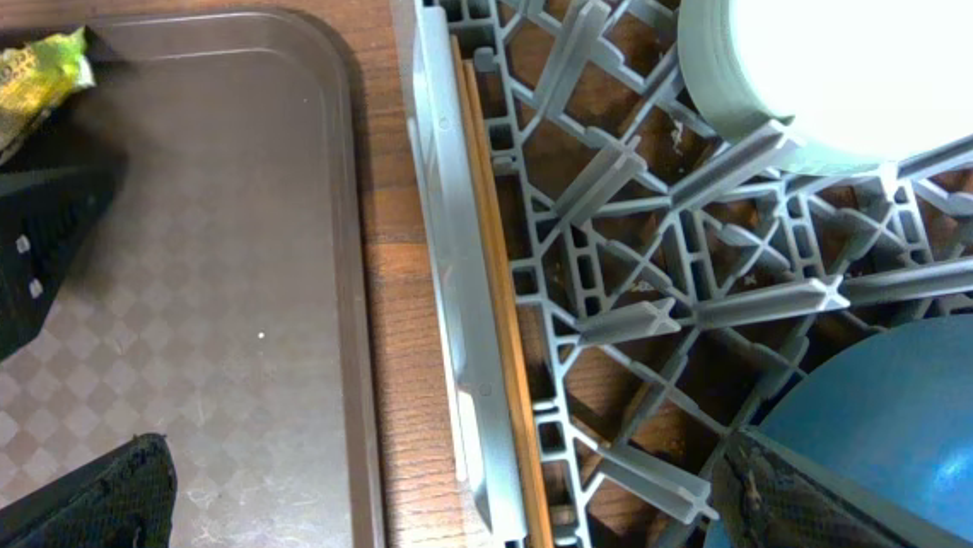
1. how much further forward from the gripper tips to the brown tray at (198,347)
In cm, please.
14.4
2. left or right of the jaws: the brown tray at (198,347)
left
